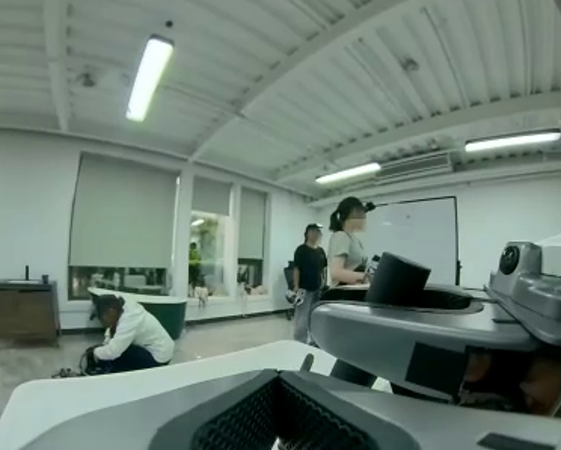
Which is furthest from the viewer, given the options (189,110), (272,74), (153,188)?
(153,188)

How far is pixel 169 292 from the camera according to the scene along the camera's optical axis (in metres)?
3.24

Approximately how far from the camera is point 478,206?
3.02 m

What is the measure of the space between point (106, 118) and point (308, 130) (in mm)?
2655

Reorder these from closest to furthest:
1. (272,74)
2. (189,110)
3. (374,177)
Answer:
(272,74)
(189,110)
(374,177)

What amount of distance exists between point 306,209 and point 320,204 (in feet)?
1.17

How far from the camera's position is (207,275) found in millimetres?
3670

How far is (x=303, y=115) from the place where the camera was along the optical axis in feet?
8.94

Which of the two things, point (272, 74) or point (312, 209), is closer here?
point (272, 74)

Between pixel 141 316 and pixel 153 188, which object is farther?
pixel 153 188

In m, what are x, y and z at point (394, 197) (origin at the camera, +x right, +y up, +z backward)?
(2.135, 0.565, -4.126)

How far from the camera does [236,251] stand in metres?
4.00

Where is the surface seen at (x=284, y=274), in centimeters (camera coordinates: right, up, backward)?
(8.2, -101.0, -464.4)

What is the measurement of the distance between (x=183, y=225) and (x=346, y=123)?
108.40 inches

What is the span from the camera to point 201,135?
10.354 ft

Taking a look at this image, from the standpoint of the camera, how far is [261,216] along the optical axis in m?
4.55

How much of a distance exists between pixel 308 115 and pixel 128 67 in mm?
1999

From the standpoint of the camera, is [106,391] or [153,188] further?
[153,188]

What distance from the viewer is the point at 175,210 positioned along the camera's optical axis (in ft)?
11.36

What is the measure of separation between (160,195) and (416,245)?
346.7cm

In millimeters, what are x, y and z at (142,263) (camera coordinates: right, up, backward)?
(-2062, -528, -3056)

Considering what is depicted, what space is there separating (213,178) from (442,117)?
345.0cm

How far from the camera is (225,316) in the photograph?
363.8 centimetres
